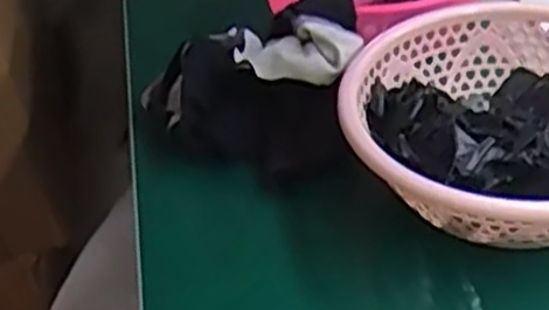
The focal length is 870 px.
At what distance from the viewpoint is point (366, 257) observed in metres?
0.518

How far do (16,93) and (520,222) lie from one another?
58.9 cm

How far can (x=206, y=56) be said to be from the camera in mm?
606

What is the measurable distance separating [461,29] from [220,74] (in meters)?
0.164

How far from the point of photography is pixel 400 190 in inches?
18.90

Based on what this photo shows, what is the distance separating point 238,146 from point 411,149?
0.381 ft

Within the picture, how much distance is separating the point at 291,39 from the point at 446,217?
0.545 ft

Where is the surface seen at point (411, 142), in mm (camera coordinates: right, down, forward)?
(84, -8, 528)

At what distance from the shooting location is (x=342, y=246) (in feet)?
1.714

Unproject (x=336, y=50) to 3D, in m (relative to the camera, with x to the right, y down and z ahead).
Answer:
(0.039, -0.064, 0.541)

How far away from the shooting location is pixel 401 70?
56.9 centimetres

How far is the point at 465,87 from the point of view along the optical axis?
588 millimetres

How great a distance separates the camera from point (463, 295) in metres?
0.494

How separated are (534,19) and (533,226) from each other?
18.1 centimetres

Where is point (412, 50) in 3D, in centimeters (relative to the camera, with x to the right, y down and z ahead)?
(9.0, -6.7, 57.1)

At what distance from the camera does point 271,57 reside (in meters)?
0.561

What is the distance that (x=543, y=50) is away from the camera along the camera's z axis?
22.86 inches

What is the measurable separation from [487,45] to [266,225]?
0.638 feet
